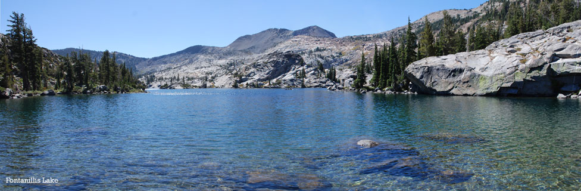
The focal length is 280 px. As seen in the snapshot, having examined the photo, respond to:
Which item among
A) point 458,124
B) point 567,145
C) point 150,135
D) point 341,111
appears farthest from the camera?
point 341,111

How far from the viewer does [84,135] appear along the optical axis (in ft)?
88.6

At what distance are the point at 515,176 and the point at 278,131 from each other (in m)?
19.9

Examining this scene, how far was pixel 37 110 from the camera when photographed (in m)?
48.9

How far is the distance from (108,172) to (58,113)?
39.0 meters

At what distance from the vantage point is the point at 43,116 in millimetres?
41031

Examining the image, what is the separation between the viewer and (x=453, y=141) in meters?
23.5

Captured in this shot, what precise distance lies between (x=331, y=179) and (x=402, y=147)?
972 cm

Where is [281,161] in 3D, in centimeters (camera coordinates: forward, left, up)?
(1828, 60, -427)

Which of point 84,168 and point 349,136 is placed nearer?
point 84,168

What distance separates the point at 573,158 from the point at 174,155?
25.8 metres

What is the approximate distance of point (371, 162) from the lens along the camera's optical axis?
17703 millimetres

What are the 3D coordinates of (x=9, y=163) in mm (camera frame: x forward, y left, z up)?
(17281, 17240, -4178)

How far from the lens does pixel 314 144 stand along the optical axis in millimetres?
23391

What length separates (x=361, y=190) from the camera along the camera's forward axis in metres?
13.3

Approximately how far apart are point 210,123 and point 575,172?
32.4 meters

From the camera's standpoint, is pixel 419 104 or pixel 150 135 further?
pixel 419 104

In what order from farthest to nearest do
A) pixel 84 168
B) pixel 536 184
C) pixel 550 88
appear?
pixel 550 88
pixel 84 168
pixel 536 184

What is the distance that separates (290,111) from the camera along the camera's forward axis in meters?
49.2

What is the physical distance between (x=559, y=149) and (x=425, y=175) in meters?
12.7

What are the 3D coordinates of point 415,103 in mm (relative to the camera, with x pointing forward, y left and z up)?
(62156, -27624, -1772)

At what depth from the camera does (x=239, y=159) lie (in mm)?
18875
